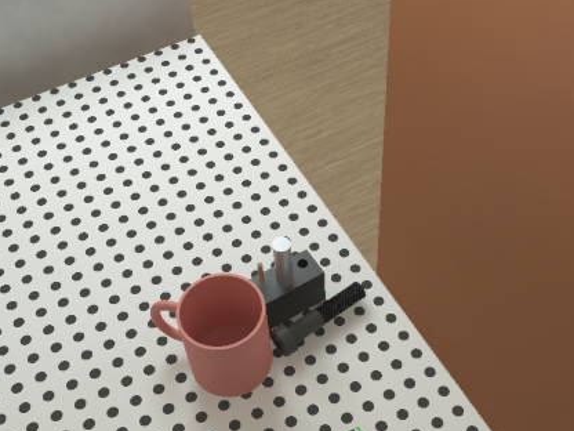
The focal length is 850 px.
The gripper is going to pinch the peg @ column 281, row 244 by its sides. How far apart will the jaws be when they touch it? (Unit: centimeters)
1.7cm
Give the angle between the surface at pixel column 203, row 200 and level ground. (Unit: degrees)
0 deg
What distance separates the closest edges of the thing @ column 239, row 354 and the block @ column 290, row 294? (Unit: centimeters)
0.8cm
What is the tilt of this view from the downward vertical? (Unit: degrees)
38 deg
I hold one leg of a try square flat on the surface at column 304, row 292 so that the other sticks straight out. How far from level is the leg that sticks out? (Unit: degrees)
1 deg
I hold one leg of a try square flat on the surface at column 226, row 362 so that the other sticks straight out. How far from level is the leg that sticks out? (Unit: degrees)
0 deg
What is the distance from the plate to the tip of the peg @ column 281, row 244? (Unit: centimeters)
6.1cm
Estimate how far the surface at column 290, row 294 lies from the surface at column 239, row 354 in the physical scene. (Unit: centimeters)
10.1cm
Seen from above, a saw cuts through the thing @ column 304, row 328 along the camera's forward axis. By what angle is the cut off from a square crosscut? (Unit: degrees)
36 deg
